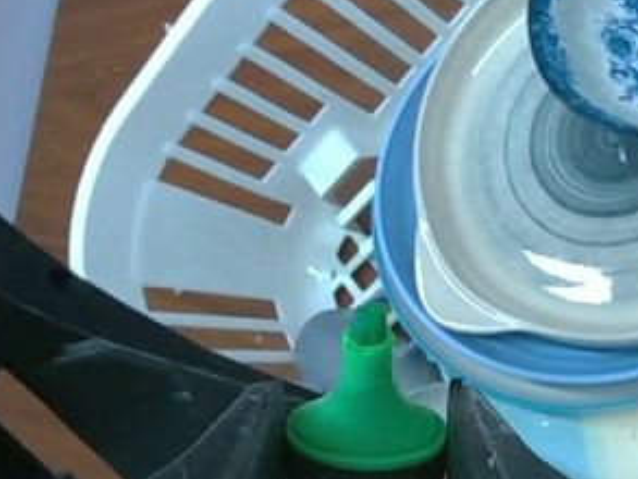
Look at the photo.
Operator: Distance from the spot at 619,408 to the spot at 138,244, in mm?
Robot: 252 millimetres or so.
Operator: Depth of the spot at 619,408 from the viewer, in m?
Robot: Maybe 0.342 metres.
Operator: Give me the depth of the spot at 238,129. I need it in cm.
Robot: 48.0 centimetres.
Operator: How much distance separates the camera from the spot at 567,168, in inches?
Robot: 14.9 inches or so.
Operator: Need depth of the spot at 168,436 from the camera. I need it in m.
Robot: It's about 0.208 metres away.
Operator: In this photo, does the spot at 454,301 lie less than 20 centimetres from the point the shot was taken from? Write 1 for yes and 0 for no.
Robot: 0
